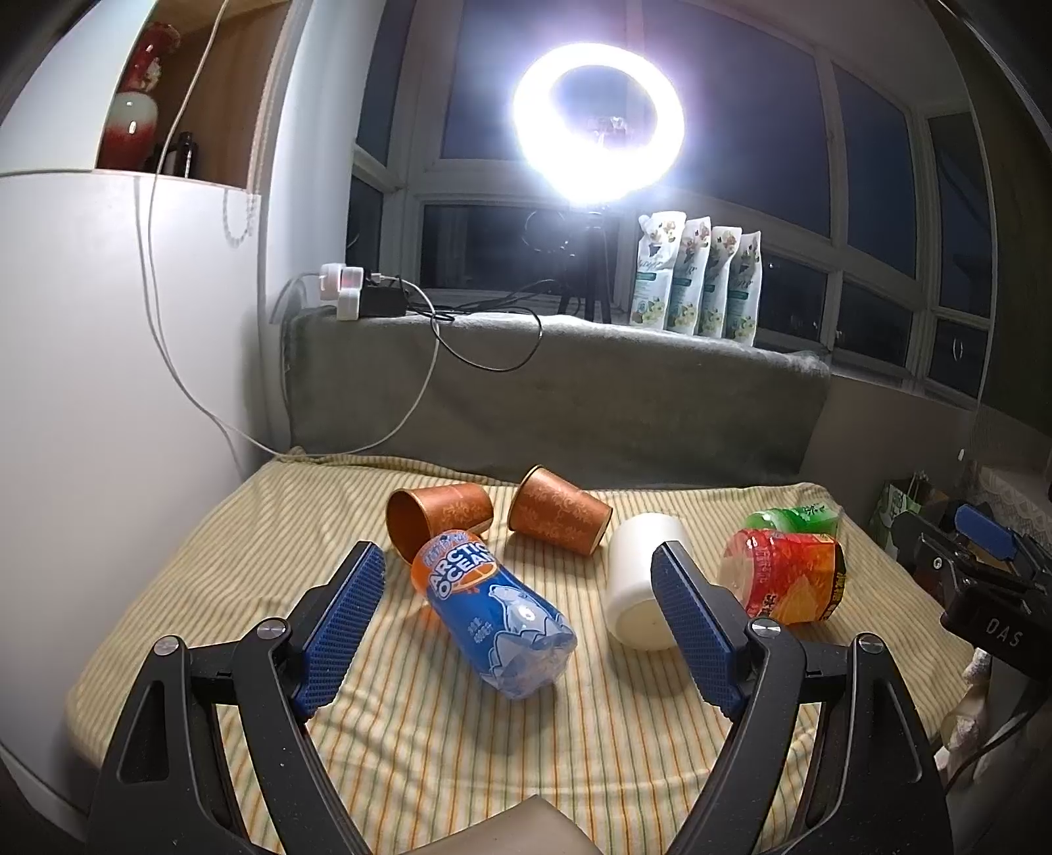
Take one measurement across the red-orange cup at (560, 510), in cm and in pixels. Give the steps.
Physical size ≈ 5.9 cm
Opposite edges: (545, 541), (573, 485)
Size in pixels = √((573 - 545)² + (541 - 485)²) = 63 px
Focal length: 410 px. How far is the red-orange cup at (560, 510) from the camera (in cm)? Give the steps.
Depth = focal length · physical size / size in pixels = 410 · 5.9 / 63 = 38.4 cm
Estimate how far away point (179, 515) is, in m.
0.347
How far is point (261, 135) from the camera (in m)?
0.381
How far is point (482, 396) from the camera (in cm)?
52.9
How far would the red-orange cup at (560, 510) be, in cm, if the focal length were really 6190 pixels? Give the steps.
Depth = focal length · physical size / size in pixels = 6190 · 5.9 / 63 = 579.7 cm
